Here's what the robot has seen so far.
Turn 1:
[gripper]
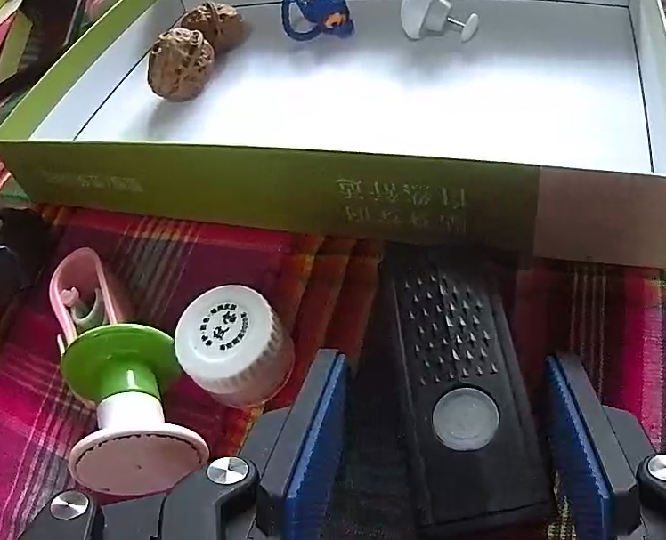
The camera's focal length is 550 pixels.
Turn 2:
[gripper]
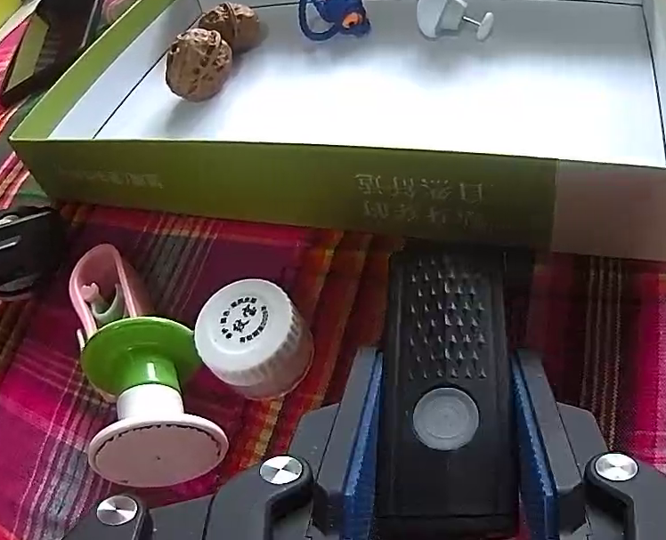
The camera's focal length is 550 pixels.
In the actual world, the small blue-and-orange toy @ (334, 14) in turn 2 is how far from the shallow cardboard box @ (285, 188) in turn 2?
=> 11.1 centimetres.
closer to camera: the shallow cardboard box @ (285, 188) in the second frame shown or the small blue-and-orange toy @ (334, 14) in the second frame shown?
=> The shallow cardboard box.
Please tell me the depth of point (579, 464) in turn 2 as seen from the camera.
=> 7.8 centimetres.
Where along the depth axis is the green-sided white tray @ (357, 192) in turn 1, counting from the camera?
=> 14.0 centimetres.
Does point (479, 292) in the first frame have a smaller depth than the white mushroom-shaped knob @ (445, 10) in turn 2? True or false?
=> True.
